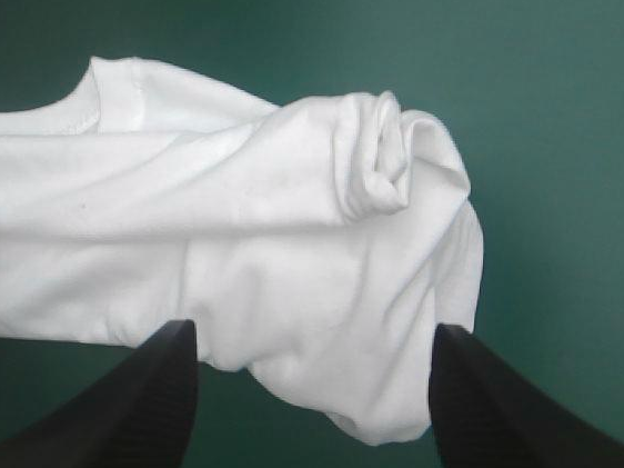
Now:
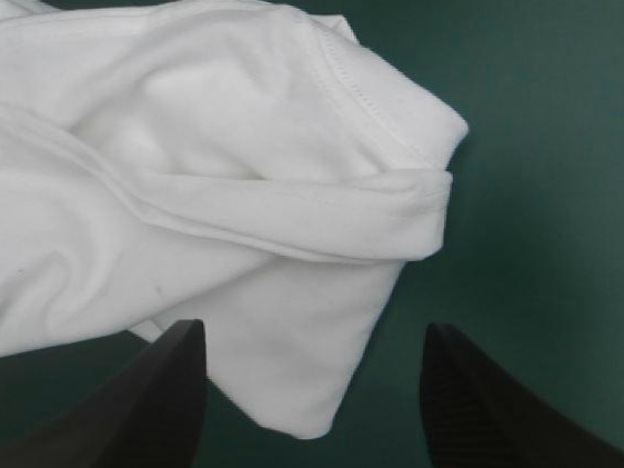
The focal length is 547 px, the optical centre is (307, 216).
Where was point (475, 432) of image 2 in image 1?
on the gripper
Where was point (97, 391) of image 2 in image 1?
on the gripper
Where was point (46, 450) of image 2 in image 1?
on the gripper
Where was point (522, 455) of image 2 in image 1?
on the gripper
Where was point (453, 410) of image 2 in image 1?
on the gripper
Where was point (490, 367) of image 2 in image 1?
on the gripper
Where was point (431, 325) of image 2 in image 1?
on the gripper
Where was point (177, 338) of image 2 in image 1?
on the gripper
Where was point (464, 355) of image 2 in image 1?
on the gripper
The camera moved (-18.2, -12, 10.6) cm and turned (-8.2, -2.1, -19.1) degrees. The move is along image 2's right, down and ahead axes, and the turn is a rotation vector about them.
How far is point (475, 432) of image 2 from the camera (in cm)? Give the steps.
Same point in image 1: it moves with the camera, so can't triangulate
Estimated depth ≈ 8.9 cm
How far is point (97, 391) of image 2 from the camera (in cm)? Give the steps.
Same point in image 1: it moves with the camera, so can't triangulate
Estimated depth ≈ 8.8 cm
